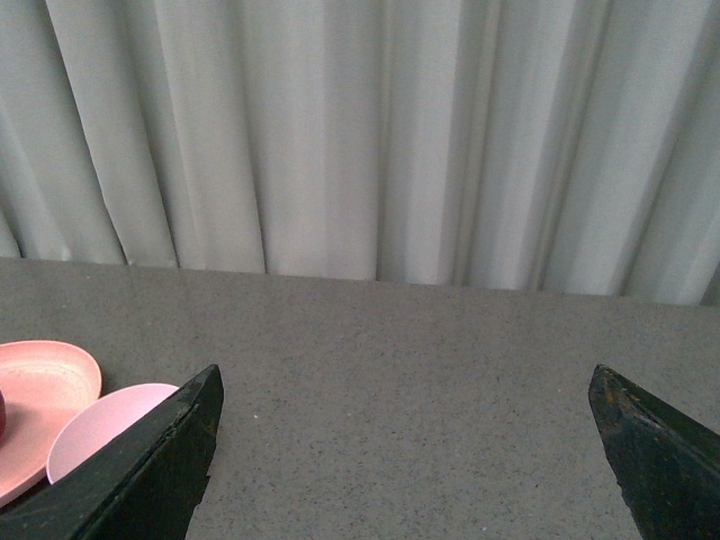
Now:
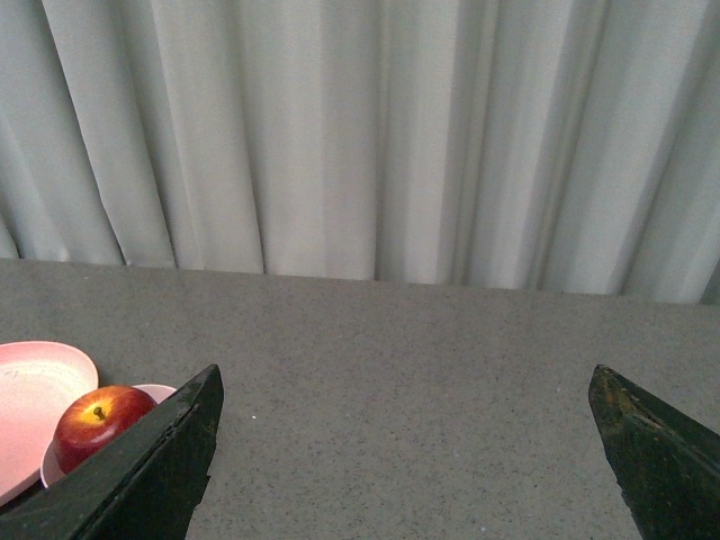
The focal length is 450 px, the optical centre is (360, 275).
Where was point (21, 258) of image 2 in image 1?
[23, 257]
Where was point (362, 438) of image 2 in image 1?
[364, 437]
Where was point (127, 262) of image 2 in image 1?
[129, 262]
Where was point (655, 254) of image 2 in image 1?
[655, 256]
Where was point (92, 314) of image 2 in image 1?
[94, 313]
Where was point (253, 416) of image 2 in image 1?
[255, 416]
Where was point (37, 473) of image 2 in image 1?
[42, 471]
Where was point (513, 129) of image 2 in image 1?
[515, 130]
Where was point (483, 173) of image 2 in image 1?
[484, 174]
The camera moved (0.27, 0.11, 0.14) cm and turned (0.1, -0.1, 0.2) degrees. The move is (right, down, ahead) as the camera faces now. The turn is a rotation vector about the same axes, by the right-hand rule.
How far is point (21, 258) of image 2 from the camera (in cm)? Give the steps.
Match in image 1: (23, 257)
Lens distortion: small
Corrected for the turn = (23, 257) rotated by (-0.1, 0.1, -0.2) degrees = (24, 259)
Shift in x = 24 − 21 = 3 px, too small to triangulate
Depth by eye ≈ 74.5 cm
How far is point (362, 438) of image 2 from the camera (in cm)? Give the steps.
Match in image 1: (364, 437)
Lens distortion: small
Corrected for the turn = (364, 437) rotated by (-0.1, 0.1, -0.2) degrees = (365, 438)
Shift in x = 365 − 362 = 3 px, too small to triangulate
Depth by eye ≈ 43.4 cm
